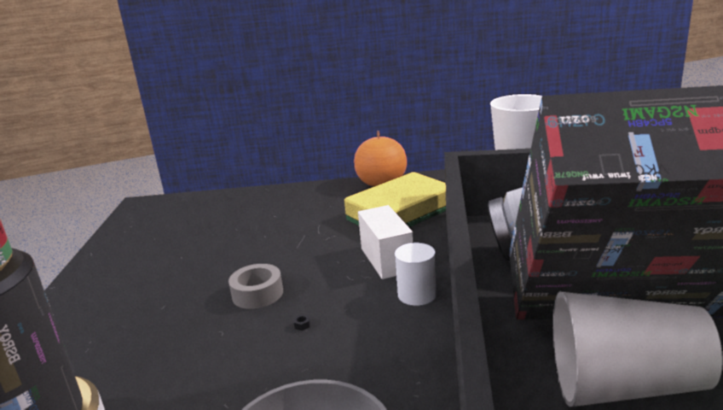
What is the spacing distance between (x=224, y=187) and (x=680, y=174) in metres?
0.801

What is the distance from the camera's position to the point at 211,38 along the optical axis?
89.2cm

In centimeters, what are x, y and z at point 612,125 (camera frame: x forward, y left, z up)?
(31.5, -13.5, 4.2)

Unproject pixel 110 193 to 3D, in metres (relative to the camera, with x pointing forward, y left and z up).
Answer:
(2.696, 1.157, 0.053)

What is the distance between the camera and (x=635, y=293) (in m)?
0.420

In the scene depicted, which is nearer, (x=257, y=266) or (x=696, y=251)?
(x=696, y=251)

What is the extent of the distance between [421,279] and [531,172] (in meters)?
0.163

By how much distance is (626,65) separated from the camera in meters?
0.924

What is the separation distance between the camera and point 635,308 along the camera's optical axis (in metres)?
0.364

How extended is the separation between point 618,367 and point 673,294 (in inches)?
4.15

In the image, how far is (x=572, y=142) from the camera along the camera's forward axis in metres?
0.313

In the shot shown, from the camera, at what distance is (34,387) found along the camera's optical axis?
0.329 meters

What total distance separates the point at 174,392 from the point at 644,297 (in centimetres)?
35.3

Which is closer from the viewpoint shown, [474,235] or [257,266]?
[257,266]

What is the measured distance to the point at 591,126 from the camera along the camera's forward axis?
1.038 feet

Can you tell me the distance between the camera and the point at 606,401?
36.3 centimetres

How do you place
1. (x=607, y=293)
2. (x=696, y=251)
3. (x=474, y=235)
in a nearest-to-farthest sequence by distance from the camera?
(x=696, y=251), (x=607, y=293), (x=474, y=235)

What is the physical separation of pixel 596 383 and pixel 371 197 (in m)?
0.358

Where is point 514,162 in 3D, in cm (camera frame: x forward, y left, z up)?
(62.4, -16.3, 4.5)

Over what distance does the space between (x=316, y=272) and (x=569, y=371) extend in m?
0.258

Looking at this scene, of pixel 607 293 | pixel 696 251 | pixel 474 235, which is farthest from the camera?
pixel 474 235

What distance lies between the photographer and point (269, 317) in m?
0.513
